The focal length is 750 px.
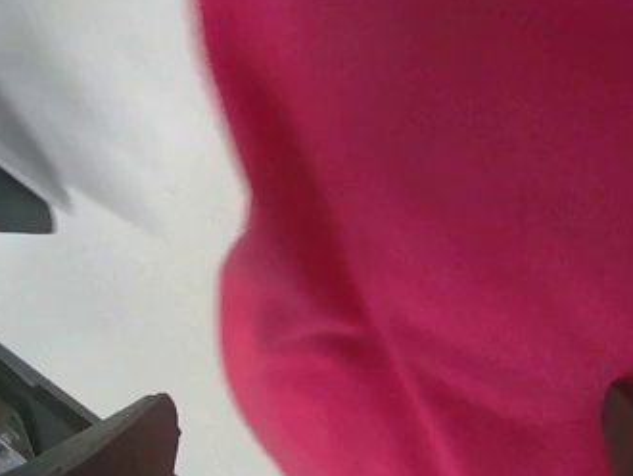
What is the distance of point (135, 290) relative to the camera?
342mm

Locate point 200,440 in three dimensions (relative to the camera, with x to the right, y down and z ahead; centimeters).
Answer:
(-5.8, 10.3, 37.9)

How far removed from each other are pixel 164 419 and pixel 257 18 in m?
0.077

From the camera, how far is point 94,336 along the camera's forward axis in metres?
0.398

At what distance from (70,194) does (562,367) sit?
260mm

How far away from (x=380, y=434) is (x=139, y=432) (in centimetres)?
6.1

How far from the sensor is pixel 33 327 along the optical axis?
1.472ft

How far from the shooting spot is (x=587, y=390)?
0.125m

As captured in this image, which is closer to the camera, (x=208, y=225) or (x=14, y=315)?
(x=208, y=225)

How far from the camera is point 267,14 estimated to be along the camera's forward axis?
0.144m

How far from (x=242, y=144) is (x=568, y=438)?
0.295 feet

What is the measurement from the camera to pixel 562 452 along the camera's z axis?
135 millimetres

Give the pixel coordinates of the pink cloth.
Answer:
(601, 200)

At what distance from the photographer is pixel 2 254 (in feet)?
1.377

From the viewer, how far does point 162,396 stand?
0.455 ft

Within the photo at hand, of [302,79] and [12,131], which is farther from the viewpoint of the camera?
[12,131]

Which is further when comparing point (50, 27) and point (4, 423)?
point (4, 423)

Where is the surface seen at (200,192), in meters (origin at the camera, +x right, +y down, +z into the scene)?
(-0.040, -0.015, 0.269)
